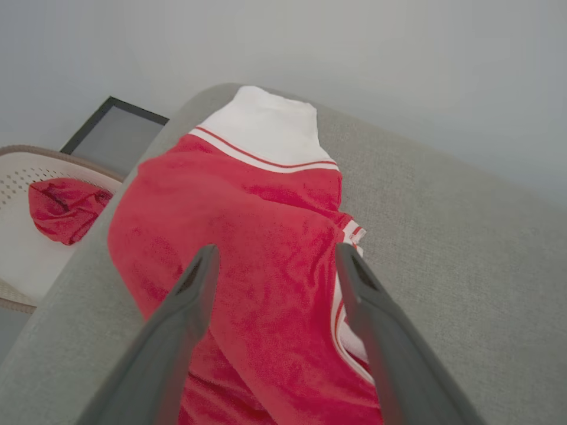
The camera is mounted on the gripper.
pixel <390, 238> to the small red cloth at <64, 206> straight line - 52.5 centimetres
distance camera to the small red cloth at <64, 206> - 48.8 centimetres
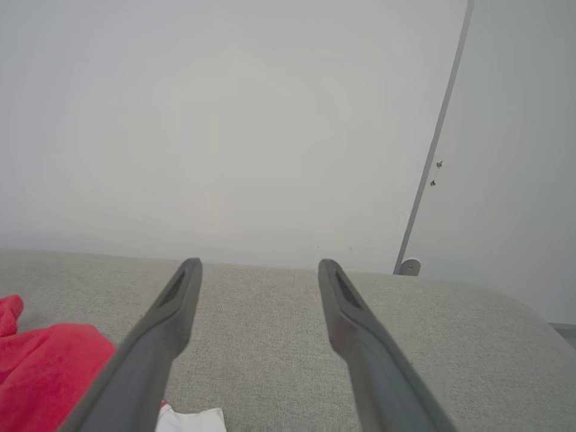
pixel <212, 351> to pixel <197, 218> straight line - 33.7 centimetres
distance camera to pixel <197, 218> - 58.5 centimetres
